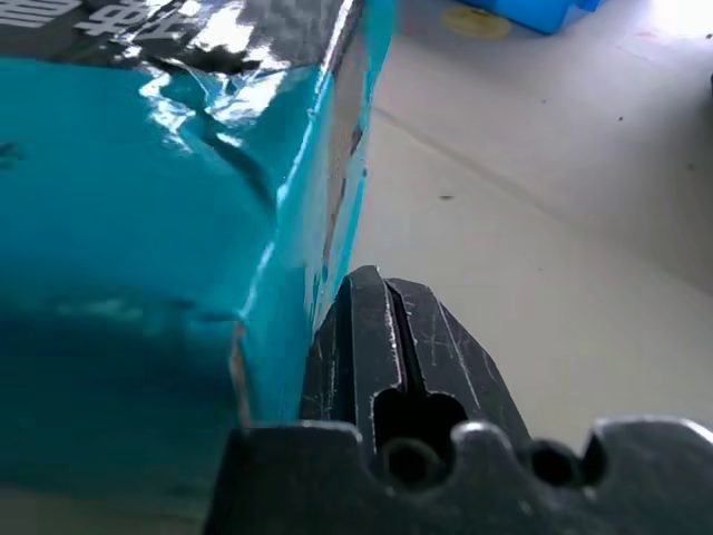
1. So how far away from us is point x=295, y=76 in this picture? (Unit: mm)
75 millimeters
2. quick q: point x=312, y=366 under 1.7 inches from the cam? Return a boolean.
false
